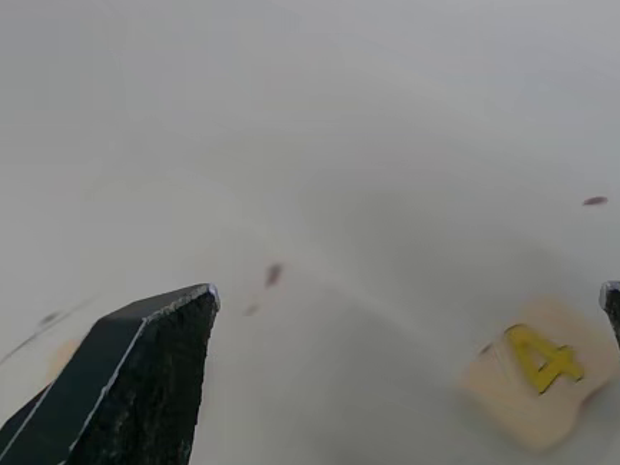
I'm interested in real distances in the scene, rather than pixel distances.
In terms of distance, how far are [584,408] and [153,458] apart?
0.323 feet

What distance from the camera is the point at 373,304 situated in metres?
0.148

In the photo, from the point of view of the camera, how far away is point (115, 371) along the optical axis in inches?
2.55

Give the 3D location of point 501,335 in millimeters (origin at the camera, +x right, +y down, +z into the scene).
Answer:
(49, 26, 138)

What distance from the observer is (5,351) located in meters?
0.154

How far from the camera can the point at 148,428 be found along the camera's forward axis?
70mm

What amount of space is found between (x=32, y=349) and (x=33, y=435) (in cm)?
10.5

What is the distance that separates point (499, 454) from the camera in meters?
0.118

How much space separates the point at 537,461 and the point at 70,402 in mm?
97

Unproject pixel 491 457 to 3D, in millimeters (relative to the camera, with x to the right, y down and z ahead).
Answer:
(40, 50, 118)

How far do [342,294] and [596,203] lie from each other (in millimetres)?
81

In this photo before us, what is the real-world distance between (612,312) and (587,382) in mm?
45

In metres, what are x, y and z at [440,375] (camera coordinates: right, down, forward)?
(0.032, 0.035, 0.133)

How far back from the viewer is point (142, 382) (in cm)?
7.0

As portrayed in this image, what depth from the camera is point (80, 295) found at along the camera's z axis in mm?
162

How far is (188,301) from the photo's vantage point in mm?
90

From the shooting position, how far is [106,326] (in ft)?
0.242
